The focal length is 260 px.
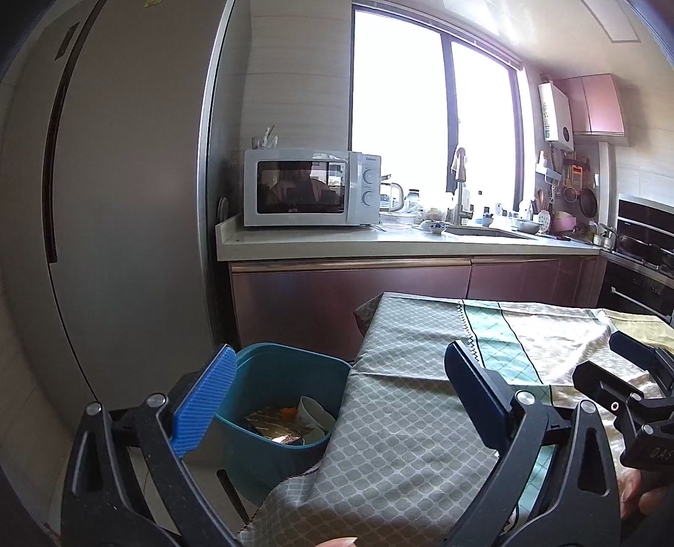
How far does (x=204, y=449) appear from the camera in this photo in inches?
24.83

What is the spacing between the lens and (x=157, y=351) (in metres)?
0.51

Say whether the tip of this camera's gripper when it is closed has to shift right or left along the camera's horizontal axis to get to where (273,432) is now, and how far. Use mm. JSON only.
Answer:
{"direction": "left", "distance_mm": 101}

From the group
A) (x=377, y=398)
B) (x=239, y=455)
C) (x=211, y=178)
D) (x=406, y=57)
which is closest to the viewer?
(x=377, y=398)

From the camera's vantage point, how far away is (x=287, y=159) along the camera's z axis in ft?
2.42

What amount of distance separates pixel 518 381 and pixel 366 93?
4.766ft

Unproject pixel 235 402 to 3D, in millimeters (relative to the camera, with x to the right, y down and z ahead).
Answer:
(-168, 209, 354)

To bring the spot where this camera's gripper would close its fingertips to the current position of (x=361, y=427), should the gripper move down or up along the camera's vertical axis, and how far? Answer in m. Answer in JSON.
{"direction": "down", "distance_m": 0.109}

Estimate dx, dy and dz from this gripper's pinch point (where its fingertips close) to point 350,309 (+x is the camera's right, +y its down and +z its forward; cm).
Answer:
(2.7, 6.9, 57.3)

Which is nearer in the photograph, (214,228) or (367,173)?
(214,228)

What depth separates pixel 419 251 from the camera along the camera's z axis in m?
0.71

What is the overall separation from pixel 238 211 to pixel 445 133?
4.245ft

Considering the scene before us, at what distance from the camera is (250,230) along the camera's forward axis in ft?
2.53

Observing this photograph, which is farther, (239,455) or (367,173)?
(367,173)

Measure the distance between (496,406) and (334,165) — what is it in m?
0.80

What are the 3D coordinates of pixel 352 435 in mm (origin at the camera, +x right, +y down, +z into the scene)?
(11, 147, 200)

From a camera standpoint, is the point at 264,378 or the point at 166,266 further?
the point at 166,266

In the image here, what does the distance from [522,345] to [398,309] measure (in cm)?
23.5

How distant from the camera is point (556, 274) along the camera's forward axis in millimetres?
952

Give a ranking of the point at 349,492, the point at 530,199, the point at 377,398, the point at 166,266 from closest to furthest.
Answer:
the point at 349,492
the point at 377,398
the point at 166,266
the point at 530,199

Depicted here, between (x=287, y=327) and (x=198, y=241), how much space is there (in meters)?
0.33

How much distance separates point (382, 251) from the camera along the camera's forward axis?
2.219ft

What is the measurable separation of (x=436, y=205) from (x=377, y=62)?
36.01 inches

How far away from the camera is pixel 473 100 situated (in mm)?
1322

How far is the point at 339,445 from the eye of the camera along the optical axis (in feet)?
0.62

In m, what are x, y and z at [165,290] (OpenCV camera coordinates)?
(-0.385, 0.040, 0.477)

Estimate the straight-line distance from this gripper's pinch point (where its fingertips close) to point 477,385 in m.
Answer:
0.07
